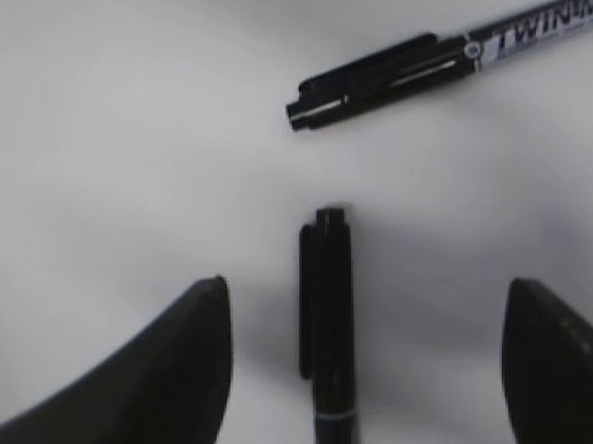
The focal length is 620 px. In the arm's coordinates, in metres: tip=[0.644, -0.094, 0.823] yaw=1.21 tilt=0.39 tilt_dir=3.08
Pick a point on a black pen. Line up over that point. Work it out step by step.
Black pen: pixel (327, 290)
Going straight down, the gripper lands at: (382, 275)
Offset right in the image ~ -0.014 m
Offset up in the image ~ -0.003 m
Image right, in the arm's axes = (cos(yaw), sin(yaw)) = (cos(1.21), sin(1.21)) = (0.353, 0.936)
Image up, in the arm's axes = (-sin(yaw), cos(yaw)) = (-0.936, 0.353)
Move = offset right * image right + offset up * image up = -0.014 * (0.353, 0.936) + (-0.003) * (-0.936, 0.353) = (-0.002, -0.014) m
New position = tip + move = (0.644, -0.094) + (-0.002, -0.014) = (0.642, -0.108) m
Distance to move = sqrt((-0.002)**2 + (-0.014)**2) = 0.014 m
Lined up to begin with (within 0.02 m)? 0.014 < 0.02, so yes
